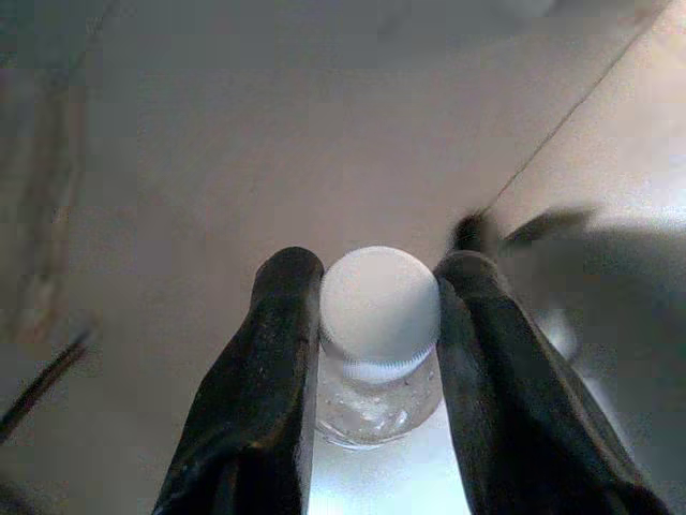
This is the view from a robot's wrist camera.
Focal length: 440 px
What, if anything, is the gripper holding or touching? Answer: A small capped bottle
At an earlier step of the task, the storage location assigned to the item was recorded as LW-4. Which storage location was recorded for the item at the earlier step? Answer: The recorded storage location was LW-4.
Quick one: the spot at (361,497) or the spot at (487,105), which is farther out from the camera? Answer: the spot at (361,497)
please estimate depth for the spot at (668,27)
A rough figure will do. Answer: about 556mm
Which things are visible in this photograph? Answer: The photograph shows two dark gripper fingers, a clear container with a round lid, a smooth surface with a thin seam, and some blurred objects near the edges.
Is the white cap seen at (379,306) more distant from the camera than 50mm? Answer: yes
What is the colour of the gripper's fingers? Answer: Black
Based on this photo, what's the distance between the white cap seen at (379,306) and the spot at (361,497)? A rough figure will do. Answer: about 700mm
